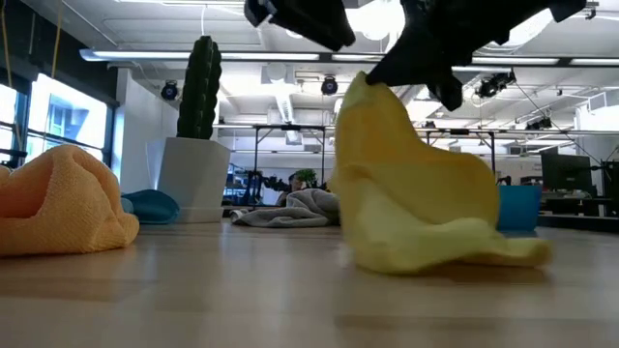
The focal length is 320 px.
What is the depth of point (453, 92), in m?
0.362
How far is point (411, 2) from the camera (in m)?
0.360
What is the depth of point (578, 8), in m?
0.302
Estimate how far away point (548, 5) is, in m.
0.311
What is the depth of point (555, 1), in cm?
31.0
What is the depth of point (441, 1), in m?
0.264
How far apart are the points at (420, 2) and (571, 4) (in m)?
0.141
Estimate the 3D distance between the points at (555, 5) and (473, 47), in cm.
9.7
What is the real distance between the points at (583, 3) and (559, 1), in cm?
2.2
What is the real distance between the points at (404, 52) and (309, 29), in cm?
10.2
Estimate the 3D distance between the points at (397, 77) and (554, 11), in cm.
17.5
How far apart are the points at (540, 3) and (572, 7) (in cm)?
3.4
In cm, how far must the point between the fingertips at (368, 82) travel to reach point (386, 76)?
2.2
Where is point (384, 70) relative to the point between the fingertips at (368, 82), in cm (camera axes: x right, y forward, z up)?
1.5, -1.5, 0.9
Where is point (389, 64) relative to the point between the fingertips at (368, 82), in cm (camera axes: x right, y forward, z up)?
1.9, -1.6, 1.5
